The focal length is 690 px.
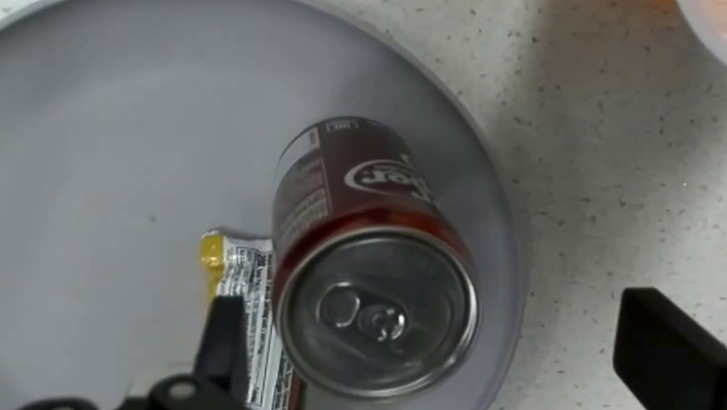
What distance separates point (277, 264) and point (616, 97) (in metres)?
0.16

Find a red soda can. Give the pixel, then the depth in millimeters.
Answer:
[377, 314], 177 millimeters

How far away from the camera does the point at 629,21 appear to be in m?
0.26

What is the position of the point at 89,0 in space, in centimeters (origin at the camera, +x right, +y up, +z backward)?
(-9.3, 6.9, -23.0)

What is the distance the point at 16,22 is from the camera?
0.745ft

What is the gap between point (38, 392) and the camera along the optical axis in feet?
0.99

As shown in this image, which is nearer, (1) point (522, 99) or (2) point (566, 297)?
(1) point (522, 99)

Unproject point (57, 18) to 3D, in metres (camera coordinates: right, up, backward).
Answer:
(-0.106, 0.064, -0.233)

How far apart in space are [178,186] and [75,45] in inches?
2.51

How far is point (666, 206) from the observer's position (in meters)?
0.30

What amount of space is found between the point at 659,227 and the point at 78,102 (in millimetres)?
239

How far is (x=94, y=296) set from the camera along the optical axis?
28.6cm

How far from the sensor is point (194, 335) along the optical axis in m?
0.30

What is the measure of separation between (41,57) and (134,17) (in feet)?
0.12

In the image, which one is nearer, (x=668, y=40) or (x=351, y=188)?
(x=351, y=188)

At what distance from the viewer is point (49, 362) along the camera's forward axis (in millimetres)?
297

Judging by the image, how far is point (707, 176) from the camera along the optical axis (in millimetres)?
292
